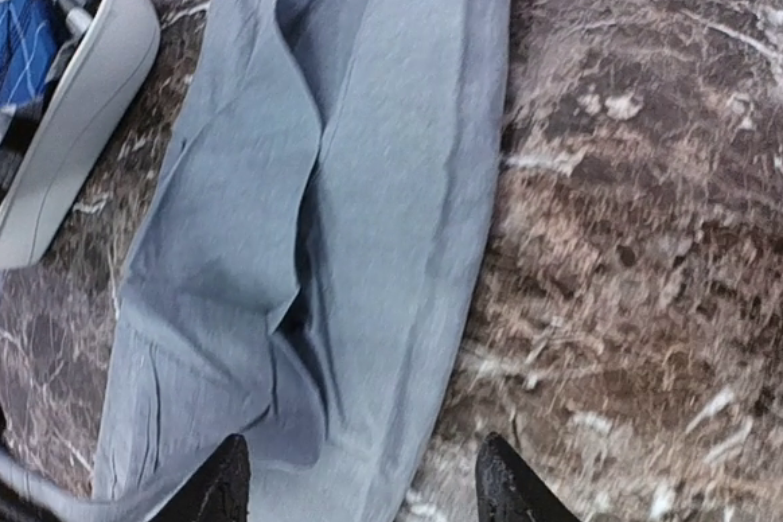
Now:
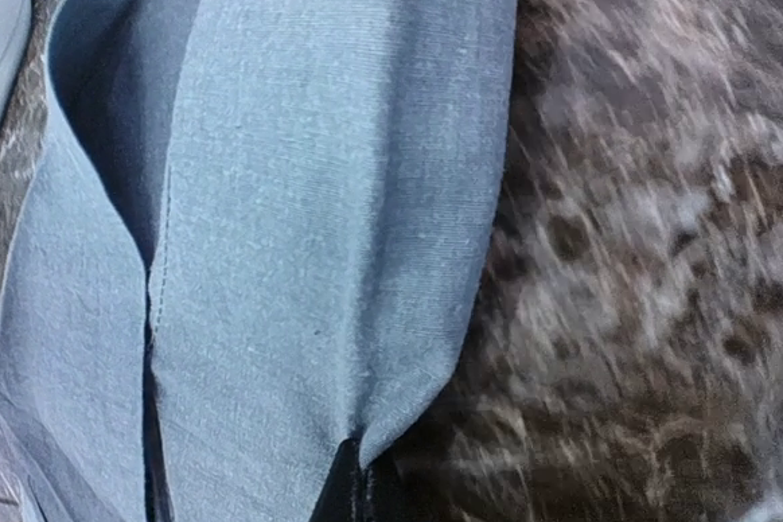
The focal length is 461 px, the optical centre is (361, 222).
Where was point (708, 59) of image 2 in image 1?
[698, 176]
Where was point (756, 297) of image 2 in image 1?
[712, 288]
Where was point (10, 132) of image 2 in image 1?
[136, 136]
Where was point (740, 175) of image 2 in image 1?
[707, 231]
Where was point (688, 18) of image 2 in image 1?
[691, 154]
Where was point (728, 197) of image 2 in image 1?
[700, 241]
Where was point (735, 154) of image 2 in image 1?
[705, 221]
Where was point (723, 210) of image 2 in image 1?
[697, 247]
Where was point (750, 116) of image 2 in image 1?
[714, 204]
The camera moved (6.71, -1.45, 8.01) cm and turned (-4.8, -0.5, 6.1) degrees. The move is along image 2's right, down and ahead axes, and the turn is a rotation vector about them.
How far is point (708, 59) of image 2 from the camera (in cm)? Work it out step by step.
Same point in image 1: (698, 176)
Lens distortion: too large to triangulate
Depth by eye: about 6.6 cm
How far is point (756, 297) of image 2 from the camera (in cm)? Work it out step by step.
Same point in image 1: (712, 288)
Lens distortion: too large to triangulate
Depth by eye: about 6.0 cm
